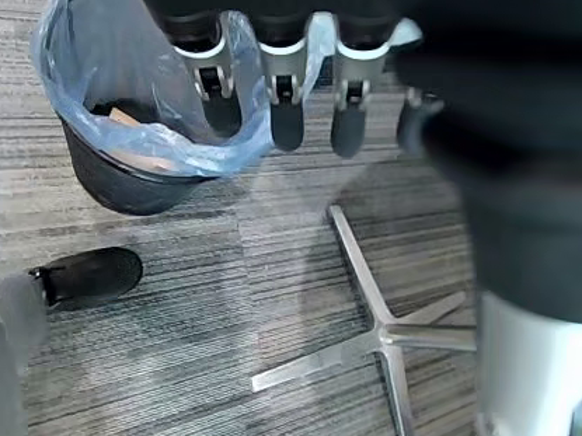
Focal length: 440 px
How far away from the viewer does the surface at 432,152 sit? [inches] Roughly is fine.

approx. 3 in

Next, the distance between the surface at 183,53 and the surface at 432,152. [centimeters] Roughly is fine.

approx. 11 cm

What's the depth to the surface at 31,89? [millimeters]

approx. 613 mm

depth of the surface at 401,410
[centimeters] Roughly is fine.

approx. 70 cm

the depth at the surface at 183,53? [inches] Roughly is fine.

approx. 6 in

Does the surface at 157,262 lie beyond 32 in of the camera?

no

